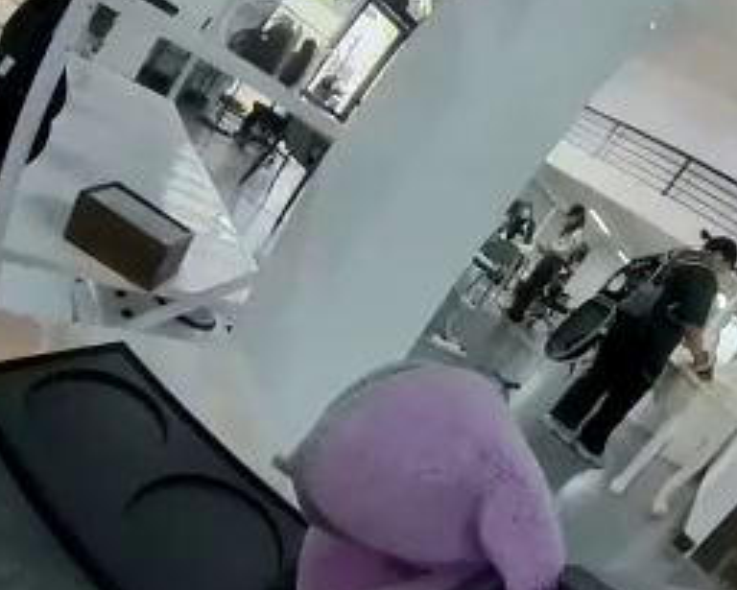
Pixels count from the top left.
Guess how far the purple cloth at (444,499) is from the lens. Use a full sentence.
Looking through the camera, the purple cloth at (444,499) is about 3.9 inches away.
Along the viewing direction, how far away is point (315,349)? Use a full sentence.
The depth at point (315,349) is 29.6 inches.
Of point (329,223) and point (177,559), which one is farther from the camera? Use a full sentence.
Looking at point (177,559) and point (329,223), the one further back is point (329,223).
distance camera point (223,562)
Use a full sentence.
Along the camera's viewing axis, point (223,562) is 7.7 inches out.
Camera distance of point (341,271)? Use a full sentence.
Relative to the camera, point (341,271) sits at a depth of 27.5 inches.
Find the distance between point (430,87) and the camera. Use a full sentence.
Point (430,87) lies at roughly 25.7 inches from the camera.
